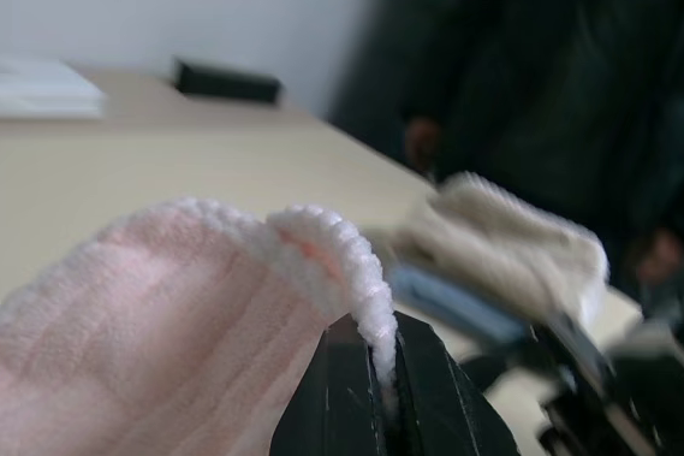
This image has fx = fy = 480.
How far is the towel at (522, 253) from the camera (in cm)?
39.5
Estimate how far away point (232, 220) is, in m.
0.13
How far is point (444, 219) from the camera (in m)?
0.41
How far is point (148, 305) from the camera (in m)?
0.13
